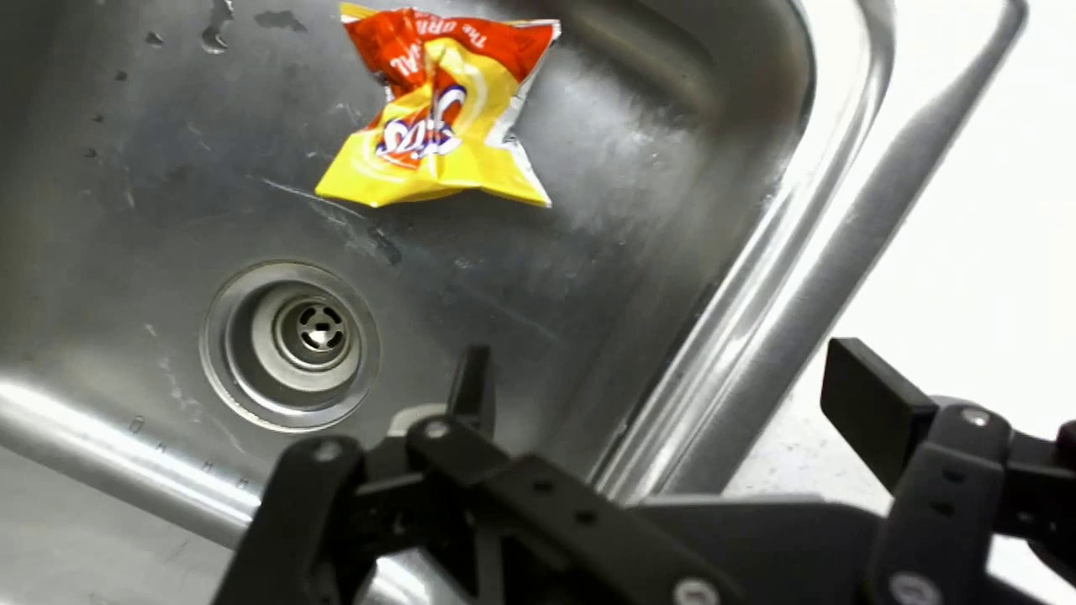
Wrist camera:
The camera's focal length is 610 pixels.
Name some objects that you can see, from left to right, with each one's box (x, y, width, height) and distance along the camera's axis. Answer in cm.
stainless steel sink: [0, 0, 1025, 604], 39.7 cm
yellow red chip bag: [315, 4, 245, 203], 30.7 cm

